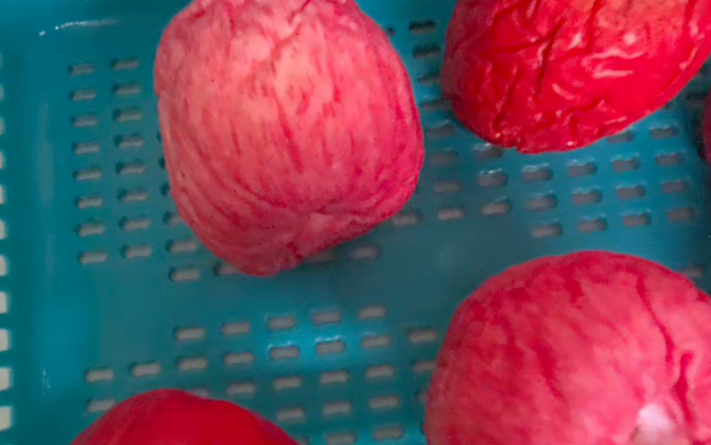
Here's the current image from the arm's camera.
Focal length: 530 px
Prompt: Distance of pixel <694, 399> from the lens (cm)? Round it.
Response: 12 centimetres

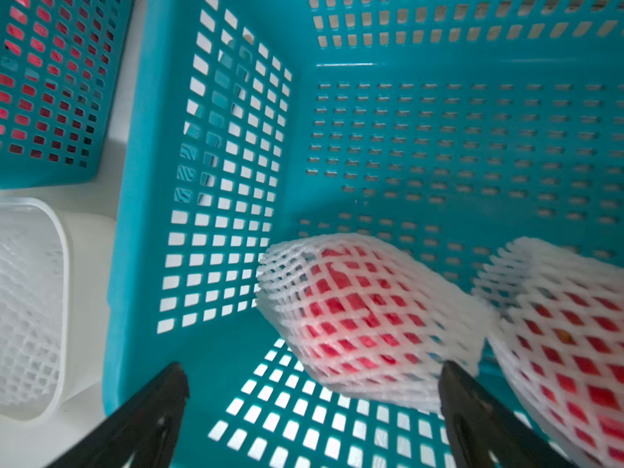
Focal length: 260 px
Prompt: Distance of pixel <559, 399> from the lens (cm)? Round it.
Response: 10 centimetres

